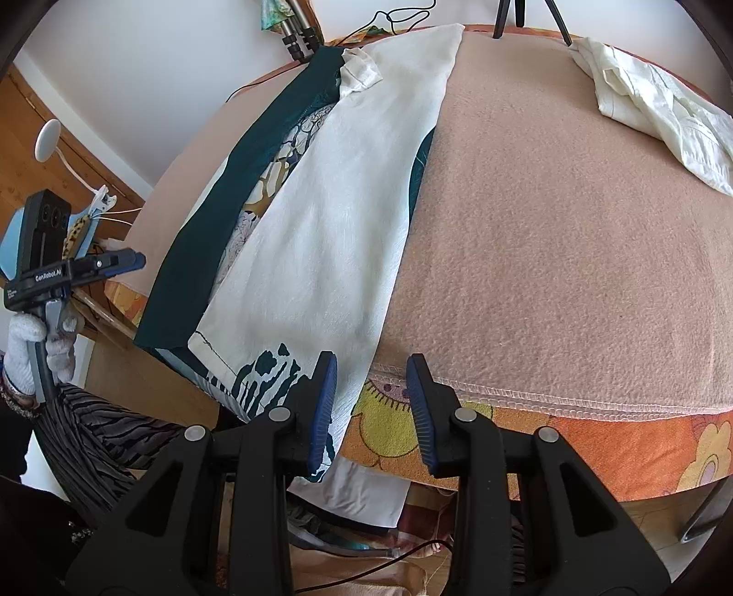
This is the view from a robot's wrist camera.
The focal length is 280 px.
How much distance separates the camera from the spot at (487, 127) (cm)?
Roughly 17.8 cm

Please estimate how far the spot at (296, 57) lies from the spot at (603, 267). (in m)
Roughly 0.642 m

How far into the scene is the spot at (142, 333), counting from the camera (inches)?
Roughly 8.3 in

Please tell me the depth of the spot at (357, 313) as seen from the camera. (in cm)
Roughly 14.7 cm

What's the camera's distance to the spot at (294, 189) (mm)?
Roughly 201 mm

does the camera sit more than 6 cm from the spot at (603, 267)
Yes

